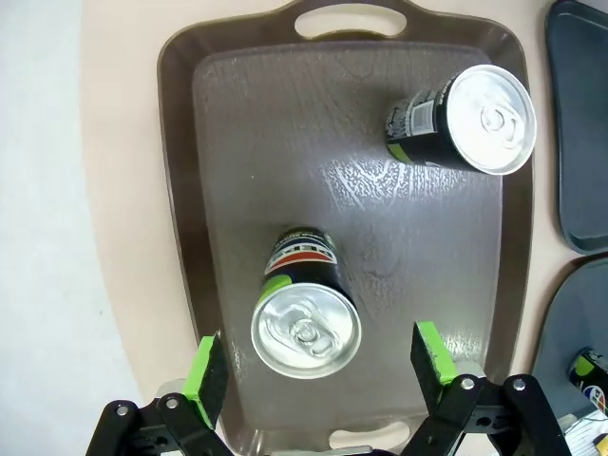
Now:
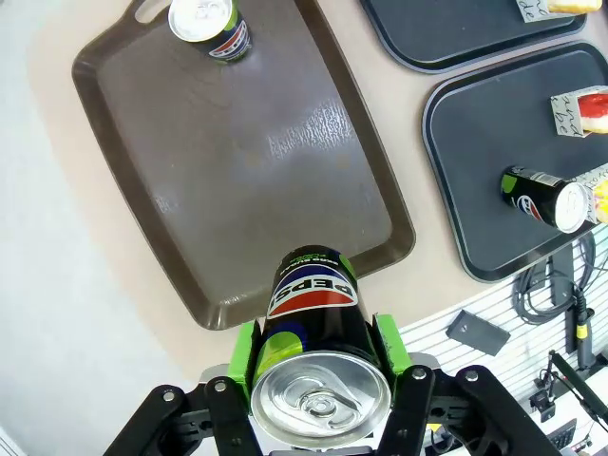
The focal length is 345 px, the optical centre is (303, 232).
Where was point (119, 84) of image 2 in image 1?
[227, 106]
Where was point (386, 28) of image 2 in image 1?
[563, 186]
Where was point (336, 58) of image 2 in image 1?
[518, 207]
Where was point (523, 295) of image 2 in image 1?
hidden
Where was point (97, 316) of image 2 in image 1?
[81, 380]
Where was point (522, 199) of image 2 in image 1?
[594, 388]
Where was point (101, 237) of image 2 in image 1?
[121, 302]
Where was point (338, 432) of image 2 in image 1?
moved
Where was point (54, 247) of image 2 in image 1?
[45, 281]
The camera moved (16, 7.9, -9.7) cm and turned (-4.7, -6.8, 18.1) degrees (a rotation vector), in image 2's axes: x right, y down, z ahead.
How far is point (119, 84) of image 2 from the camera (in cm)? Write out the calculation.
Match in image 1: (227, 106)
Lens distortion: too large to triangulate
Depth by eye ≈ 34.2 cm
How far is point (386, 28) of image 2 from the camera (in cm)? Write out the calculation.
Match in image 1: (563, 186)
Lens distortion: too large to triangulate
Depth by eye ≈ 32.3 cm
